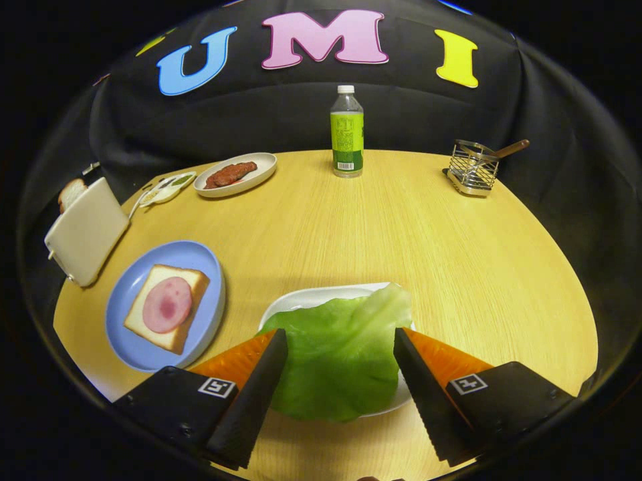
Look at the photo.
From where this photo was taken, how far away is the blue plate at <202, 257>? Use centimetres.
25.3 cm
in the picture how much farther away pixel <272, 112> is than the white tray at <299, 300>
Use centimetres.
34.0 cm
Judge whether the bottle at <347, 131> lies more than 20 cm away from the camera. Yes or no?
yes
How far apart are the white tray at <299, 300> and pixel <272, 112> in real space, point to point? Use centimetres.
62.7 cm
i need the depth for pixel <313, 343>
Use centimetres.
14.3 cm
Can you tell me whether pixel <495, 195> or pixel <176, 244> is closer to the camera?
pixel <176, 244>
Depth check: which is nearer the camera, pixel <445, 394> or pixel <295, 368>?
pixel <445, 394>
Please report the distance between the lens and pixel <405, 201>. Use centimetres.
34.8 cm
